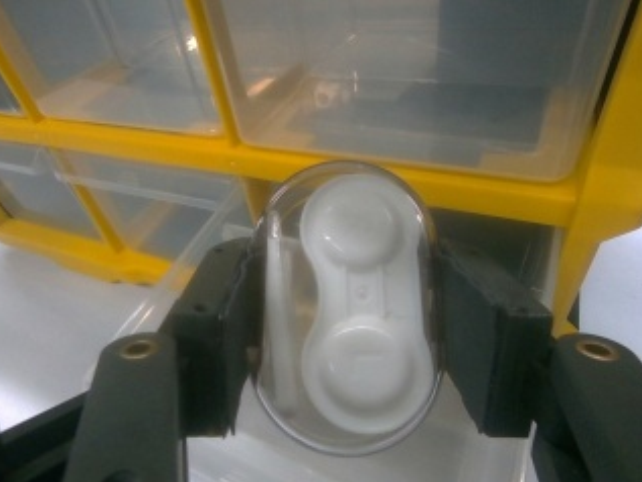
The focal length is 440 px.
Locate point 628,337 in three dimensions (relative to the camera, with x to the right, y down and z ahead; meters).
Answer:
(0.160, 0.050, 0.234)

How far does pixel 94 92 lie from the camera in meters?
0.193

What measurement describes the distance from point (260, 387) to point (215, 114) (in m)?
0.121

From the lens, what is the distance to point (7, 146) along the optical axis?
0.780 ft

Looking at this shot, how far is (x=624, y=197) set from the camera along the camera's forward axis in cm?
12.1

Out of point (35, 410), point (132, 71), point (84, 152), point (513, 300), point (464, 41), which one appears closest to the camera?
point (513, 300)

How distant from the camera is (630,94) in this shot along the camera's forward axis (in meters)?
0.108

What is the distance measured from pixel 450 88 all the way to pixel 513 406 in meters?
0.090

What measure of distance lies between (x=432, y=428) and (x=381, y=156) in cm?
13.6

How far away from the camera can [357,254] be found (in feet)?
0.272

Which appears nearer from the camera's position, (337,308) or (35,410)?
(337,308)

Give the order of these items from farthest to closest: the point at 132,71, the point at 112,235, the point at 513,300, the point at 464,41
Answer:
1. the point at 112,235
2. the point at 132,71
3. the point at 464,41
4. the point at 513,300

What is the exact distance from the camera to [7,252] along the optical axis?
337 mm

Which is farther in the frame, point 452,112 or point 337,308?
point 452,112

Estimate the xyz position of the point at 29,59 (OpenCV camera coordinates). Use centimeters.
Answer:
(-13.2, -8.2, 19.2)

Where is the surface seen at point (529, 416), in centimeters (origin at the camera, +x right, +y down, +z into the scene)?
(3.4, 2.9, 7.4)

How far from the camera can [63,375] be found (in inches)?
9.80

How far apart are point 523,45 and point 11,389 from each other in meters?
0.299

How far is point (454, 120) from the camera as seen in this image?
0.133 meters

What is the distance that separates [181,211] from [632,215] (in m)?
0.196

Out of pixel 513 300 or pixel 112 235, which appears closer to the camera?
pixel 513 300

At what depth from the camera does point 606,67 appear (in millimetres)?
109

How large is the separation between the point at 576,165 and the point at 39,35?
211mm
